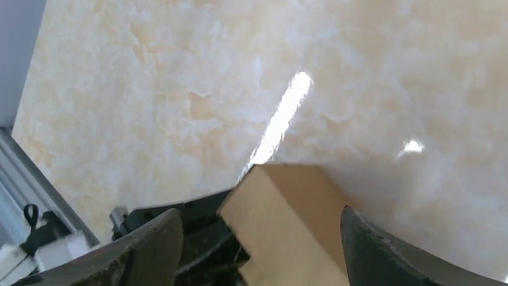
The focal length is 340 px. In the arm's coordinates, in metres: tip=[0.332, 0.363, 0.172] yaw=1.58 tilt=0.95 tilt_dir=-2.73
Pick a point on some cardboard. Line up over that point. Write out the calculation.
Cardboard: at (283, 211)
Spot straight below the gripper: (353, 190)
Gap right in the picture ≈ -0.020 m
Gap up in the picture ≈ -0.008 m
Picture right, in the arm's axes = (cos(yaw), sin(yaw)) = (cos(1.58), sin(1.58)) = (-0.009, 1.000)
Picture up, in the arm's axes = (-sin(yaw), cos(yaw)) = (-1.000, -0.009)
Move = gap right · picture right + gap up · picture up = -0.020 · (-0.009, 1.000) + (-0.008) · (-1.000, -0.009) = (0.008, -0.020) m
New position = tip + move = (0.332, 0.363) + (0.008, -0.020) = (0.340, 0.343) m
Length of the move = √(0.008² + (-0.020)²) = 0.022 m
Lined up before moving (within 0.02 m)? 0.022 ≥ 0.02, so no
